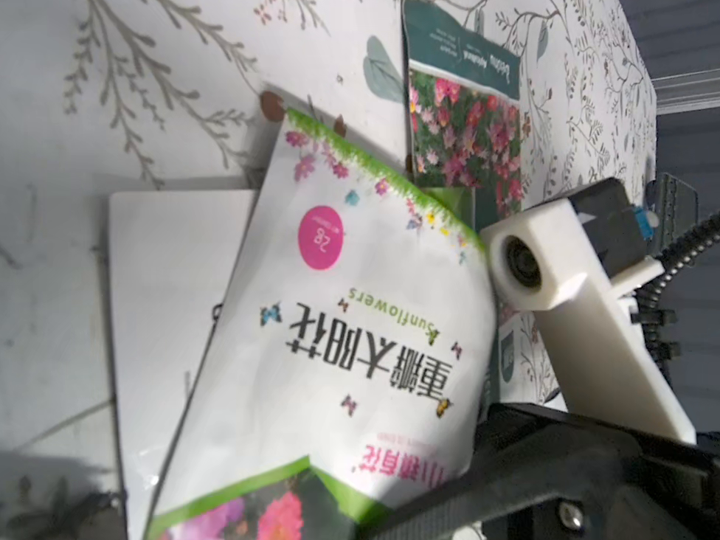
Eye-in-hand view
Prompt: Stretching a string straight from the camera to each, which of the teal pink-flowered packet located at [461, 133] or the white packet located at [166, 293] needs more string? Format: JSON
Response: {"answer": "the teal pink-flowered packet"}

Prompt: If the arm adds an item to the left end of the row formed by the white packet located at [166, 293] and the teal pink-flowered packet located at [461, 133], which one does it go next to, the white packet located at [166, 293] or the teal pink-flowered packet located at [461, 133]? Format: JSON
Response: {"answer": "the white packet"}

Prompt: If the gripper moved right, as seen from its wrist camera, would that carry it toward the white packet located at [166, 293]? Format: JSON
Response: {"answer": "no"}

Prompt: To approach the teal pink-flowered packet located at [461, 133] from its side facing away from the gripper, should you come in from the right or left, in the camera's view? Format: JSON
Response: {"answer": "right"}

